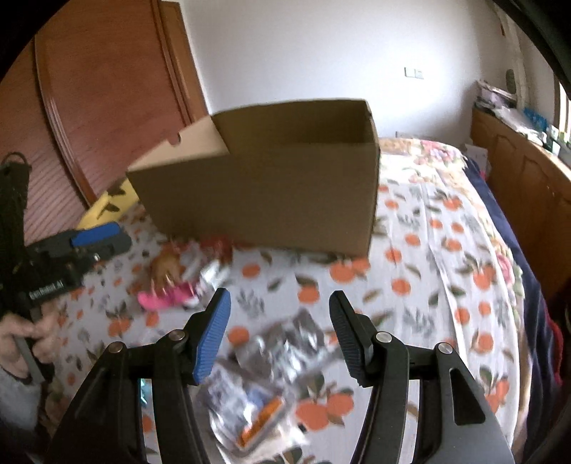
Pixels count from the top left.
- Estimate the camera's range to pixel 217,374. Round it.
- Around 16cm.
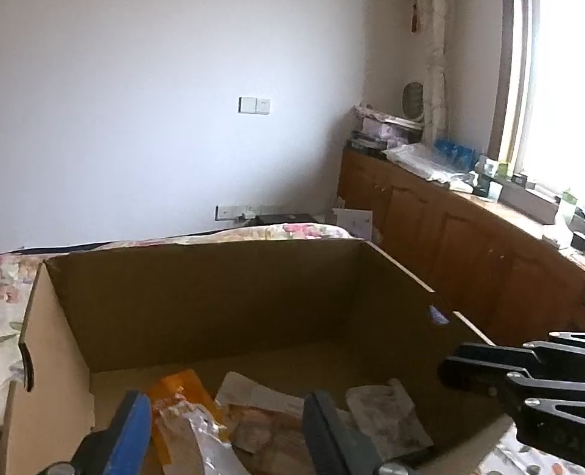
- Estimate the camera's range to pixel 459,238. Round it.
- Around 154cm.
